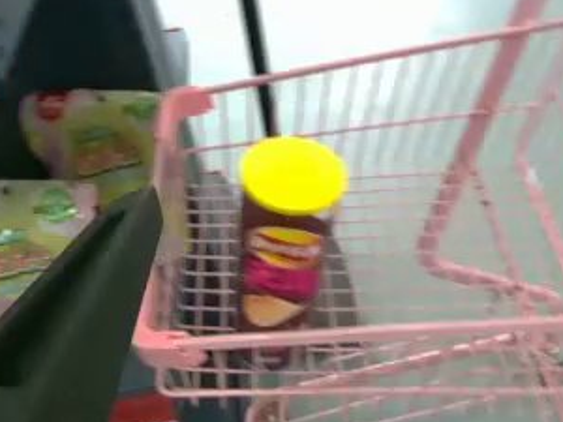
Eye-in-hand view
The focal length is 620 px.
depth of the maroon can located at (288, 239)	41.0 centimeters
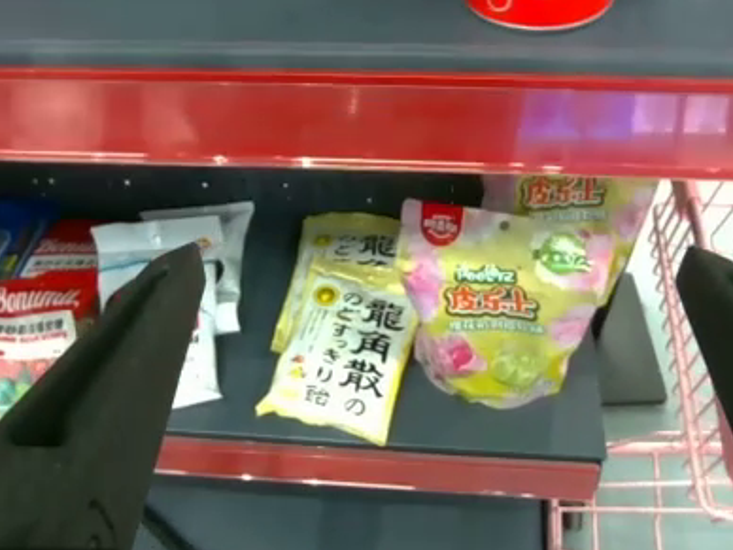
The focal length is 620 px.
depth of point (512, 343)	54.0 centimeters
